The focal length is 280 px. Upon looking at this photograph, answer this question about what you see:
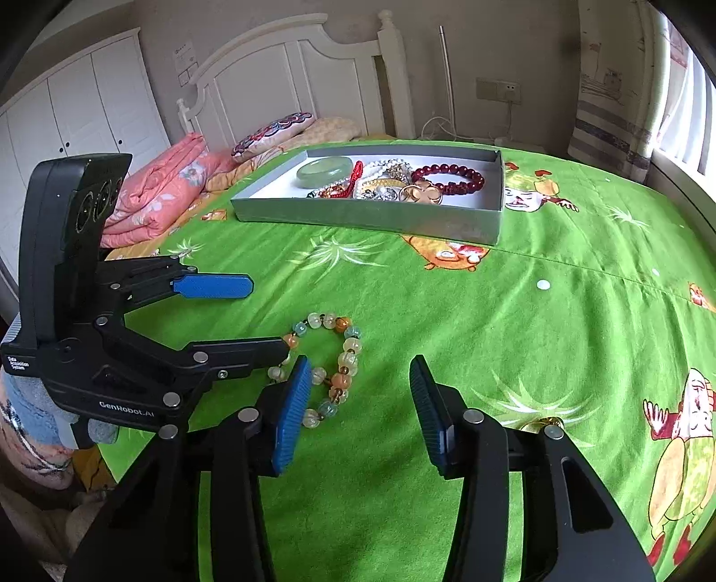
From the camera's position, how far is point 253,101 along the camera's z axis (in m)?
1.097

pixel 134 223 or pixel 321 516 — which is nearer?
pixel 321 516

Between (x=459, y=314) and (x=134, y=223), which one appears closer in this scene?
(x=459, y=314)

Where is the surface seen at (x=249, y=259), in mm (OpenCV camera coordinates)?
(-107, -35, 249)

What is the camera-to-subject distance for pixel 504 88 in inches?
27.09

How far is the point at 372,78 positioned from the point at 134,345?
3.844 ft

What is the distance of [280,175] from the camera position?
358mm

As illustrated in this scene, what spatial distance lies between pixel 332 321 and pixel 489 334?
96 mm

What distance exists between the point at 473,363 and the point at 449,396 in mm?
58

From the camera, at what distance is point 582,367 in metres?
0.116

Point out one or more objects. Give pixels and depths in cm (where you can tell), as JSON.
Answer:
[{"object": "green cartoon-print bedspread", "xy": [515, 313], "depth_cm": 15.3}, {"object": "shallow grey box", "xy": [367, 219], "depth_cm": 23.2}, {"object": "pale green bangle", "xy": [325, 172]}, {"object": "dark red bead bracelet", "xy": [452, 179]}]

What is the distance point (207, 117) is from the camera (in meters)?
1.267

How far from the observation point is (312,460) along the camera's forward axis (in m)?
0.117

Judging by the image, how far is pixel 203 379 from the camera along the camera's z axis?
0.105 meters

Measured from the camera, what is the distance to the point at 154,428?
8.2 cm

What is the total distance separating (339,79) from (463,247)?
1117 mm

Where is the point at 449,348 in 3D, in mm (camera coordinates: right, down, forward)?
(50, 29, 148)

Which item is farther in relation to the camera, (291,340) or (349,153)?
(349,153)
